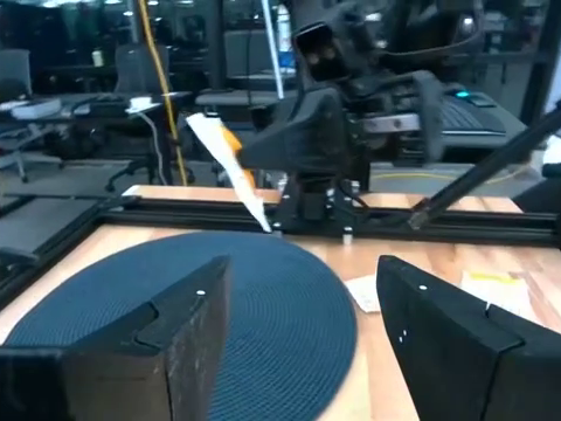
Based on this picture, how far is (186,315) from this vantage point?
7.2 centimetres

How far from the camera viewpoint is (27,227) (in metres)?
2.68

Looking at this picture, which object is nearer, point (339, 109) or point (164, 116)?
point (339, 109)

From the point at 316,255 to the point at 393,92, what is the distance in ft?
1.05

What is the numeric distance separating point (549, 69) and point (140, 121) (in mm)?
3384

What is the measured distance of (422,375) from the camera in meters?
0.08

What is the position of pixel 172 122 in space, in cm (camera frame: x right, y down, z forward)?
(-64.9, -52.8, 224.1)

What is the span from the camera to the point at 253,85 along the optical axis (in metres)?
1.00

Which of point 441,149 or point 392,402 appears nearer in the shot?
point 441,149

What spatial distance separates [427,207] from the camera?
1.834ft

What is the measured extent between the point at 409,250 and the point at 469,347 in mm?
507

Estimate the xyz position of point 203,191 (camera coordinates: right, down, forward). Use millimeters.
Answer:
(-158, -40, 772)

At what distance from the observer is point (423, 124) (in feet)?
0.77

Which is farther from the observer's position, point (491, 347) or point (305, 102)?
point (305, 102)

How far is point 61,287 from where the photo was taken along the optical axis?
0.48 metres

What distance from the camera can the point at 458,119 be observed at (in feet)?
3.04

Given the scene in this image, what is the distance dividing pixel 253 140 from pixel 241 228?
377 mm
